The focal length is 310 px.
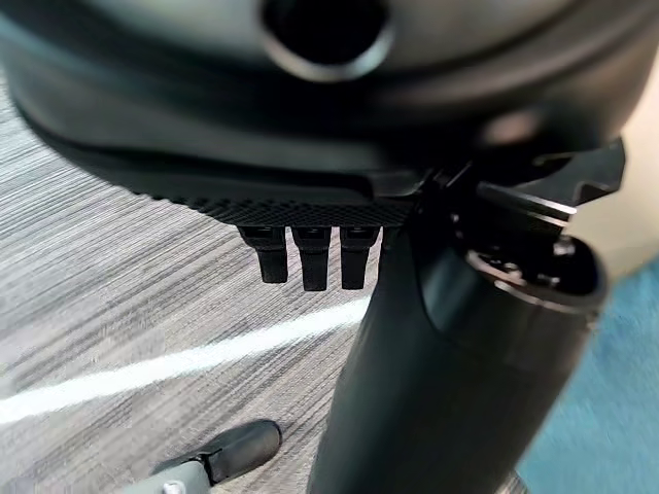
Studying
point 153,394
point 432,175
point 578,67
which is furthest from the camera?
point 153,394

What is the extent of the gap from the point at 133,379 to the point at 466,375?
649 millimetres

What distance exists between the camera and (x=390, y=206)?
3.31 inches

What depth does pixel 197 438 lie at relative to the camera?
539 millimetres

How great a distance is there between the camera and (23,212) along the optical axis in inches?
23.77

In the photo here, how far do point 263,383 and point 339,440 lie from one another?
52.1 cm

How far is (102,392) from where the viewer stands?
53.7cm

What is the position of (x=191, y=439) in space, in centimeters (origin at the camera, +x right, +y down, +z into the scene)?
(-26.4, 31.1, 53.7)

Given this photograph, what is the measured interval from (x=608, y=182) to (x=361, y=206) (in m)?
0.063

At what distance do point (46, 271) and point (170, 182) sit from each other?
2.407 ft

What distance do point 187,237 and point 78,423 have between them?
36.2 centimetres

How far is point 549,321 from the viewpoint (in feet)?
0.203

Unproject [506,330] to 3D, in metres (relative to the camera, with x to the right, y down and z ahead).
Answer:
(0.033, 0.015, 0.064)

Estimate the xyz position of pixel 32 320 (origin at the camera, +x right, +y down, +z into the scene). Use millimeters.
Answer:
(-558, 110, 553)

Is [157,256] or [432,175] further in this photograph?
[157,256]

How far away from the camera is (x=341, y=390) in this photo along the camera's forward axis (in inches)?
4.12

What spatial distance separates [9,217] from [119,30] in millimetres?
831

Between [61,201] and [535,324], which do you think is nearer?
[535,324]

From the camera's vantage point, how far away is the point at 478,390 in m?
0.070

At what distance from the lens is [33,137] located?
0.644 metres

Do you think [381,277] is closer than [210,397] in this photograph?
Yes

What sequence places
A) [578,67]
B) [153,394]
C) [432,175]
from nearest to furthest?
[578,67], [432,175], [153,394]

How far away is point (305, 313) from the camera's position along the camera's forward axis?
617 mm
